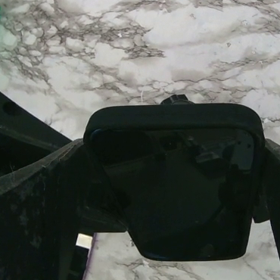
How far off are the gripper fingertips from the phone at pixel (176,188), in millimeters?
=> 21 mm
